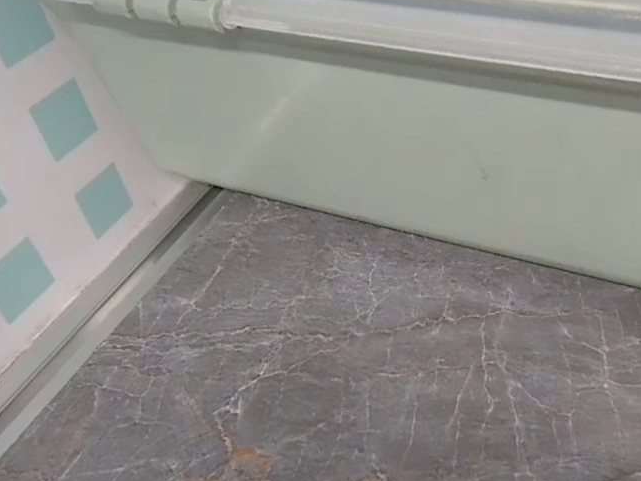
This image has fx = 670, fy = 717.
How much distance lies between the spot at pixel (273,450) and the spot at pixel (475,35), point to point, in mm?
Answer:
146 millimeters
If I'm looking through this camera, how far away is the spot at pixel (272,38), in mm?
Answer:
238 millimeters
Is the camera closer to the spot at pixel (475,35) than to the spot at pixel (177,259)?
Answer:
yep
